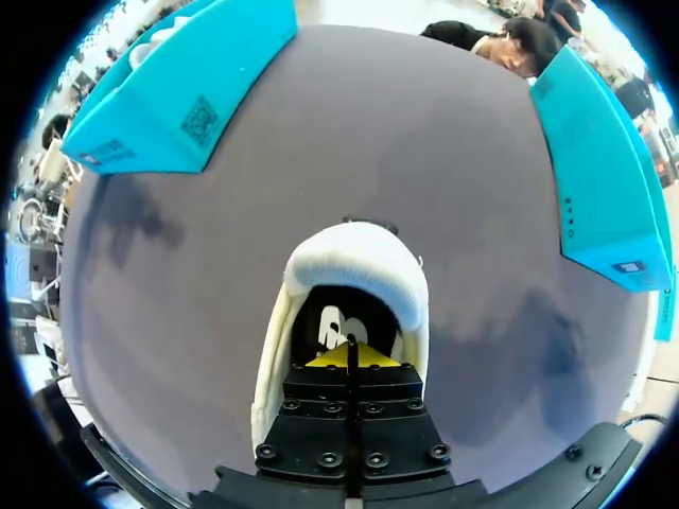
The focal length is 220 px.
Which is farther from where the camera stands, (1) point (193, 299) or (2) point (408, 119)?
(2) point (408, 119)

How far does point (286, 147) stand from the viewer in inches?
7.28

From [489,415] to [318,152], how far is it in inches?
12.30

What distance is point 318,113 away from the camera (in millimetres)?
189

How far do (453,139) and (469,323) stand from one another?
18.0 cm

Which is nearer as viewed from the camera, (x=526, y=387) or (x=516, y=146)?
(x=526, y=387)

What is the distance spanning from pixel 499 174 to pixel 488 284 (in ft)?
0.383

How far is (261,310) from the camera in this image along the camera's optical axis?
16.9 cm

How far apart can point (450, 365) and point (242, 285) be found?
0.190 meters

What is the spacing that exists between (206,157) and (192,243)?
0.297 ft

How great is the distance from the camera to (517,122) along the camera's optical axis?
7.72 inches

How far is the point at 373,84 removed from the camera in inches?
7.69

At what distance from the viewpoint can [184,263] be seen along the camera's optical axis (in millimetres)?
172

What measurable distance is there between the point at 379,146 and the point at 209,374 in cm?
27.0

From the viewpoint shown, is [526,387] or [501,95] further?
[501,95]

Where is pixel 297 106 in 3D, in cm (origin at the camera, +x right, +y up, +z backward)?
(-6.0, 16.4, -19.1)

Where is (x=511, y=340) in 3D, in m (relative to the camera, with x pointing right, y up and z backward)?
(0.153, -0.078, -0.168)

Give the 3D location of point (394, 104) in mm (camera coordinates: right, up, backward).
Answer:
(42, 166, -192)

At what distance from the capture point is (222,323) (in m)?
0.167

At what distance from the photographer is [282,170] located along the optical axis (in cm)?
18.2

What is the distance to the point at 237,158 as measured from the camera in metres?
0.184
